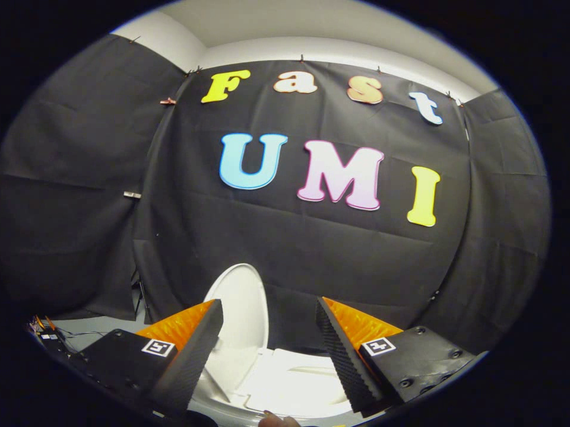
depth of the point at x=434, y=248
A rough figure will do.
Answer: The depth is 725mm.
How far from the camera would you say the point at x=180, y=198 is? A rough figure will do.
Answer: Approximately 976mm.
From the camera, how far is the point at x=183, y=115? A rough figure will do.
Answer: About 1032mm.
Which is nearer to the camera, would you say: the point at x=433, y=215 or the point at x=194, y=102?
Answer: The point at x=433, y=215 is nearer.
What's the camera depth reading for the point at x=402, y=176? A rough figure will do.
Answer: 774mm.
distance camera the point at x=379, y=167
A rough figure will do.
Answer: It's 798mm away.
